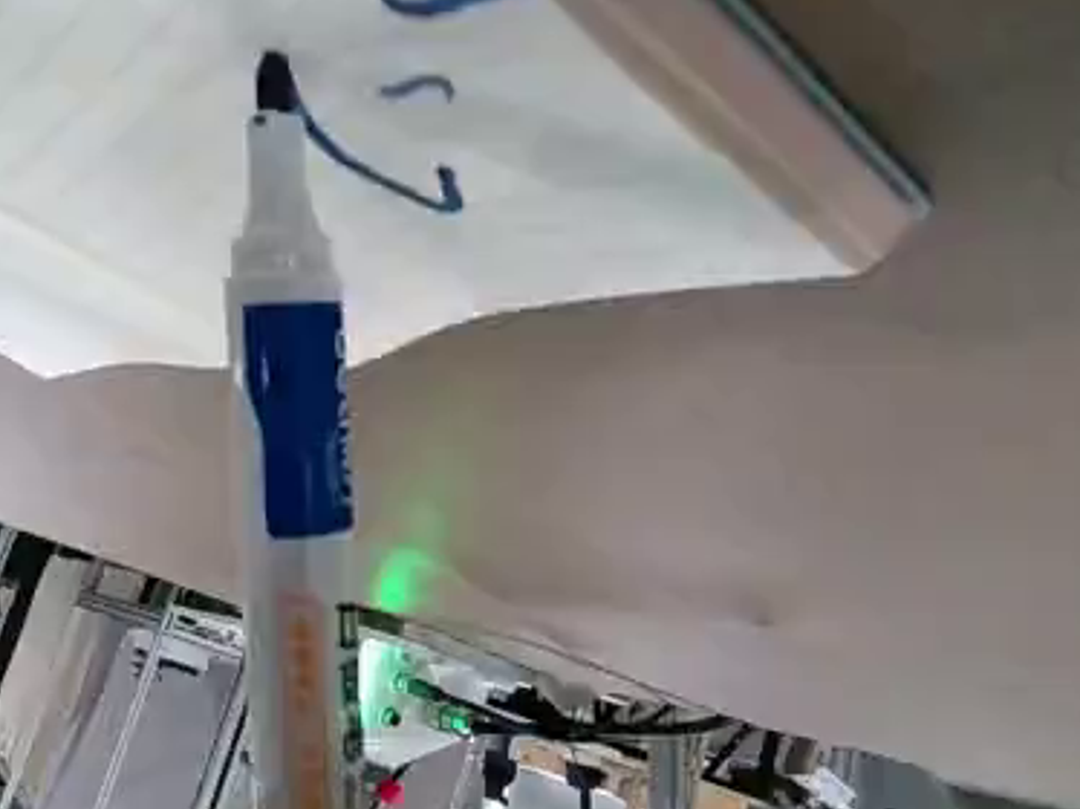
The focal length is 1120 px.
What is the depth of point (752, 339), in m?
0.18
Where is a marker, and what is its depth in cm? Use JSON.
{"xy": [281, 284], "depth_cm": 12.1}
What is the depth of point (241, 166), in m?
0.16
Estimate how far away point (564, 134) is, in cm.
12.4
